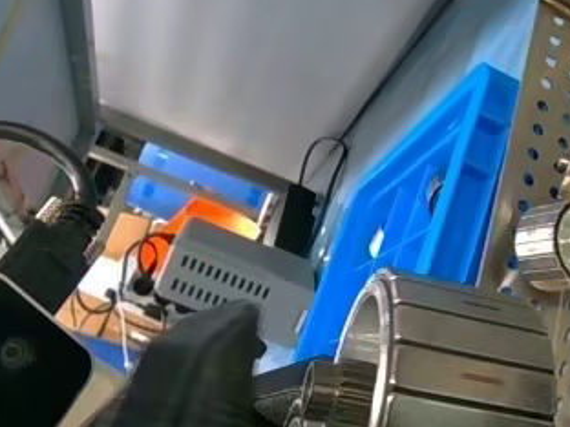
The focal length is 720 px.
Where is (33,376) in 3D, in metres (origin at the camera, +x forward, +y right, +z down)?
(0.184, -0.062, 0.041)

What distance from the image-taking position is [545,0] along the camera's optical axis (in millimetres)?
374

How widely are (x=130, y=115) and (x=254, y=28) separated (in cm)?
42.4

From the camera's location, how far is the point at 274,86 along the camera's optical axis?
115.2 centimetres

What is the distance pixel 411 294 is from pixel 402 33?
2.881 ft

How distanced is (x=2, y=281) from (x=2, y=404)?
3.0 cm

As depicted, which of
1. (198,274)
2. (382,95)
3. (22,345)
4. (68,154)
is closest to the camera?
(22,345)

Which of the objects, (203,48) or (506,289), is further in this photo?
(203,48)

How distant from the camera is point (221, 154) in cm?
140.0

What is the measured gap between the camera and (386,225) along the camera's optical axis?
50.9cm

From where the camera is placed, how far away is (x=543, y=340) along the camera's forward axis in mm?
110

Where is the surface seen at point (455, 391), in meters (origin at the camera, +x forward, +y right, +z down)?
(0.103, 0.025, 0.026)

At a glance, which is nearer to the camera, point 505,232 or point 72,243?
point 72,243

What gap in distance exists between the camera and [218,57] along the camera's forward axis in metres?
1.13

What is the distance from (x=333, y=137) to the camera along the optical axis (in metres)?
1.22

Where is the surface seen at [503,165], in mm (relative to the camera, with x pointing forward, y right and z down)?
(330, 102, -22)

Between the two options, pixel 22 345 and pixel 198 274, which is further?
pixel 198 274

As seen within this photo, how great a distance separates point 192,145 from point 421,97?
0.70 m

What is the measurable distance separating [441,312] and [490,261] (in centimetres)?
19.7

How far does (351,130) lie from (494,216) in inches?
32.89

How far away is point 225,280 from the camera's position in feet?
2.74

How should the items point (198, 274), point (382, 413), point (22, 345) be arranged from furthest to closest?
1. point (198, 274)
2. point (22, 345)
3. point (382, 413)

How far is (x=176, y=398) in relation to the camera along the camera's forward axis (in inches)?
3.03
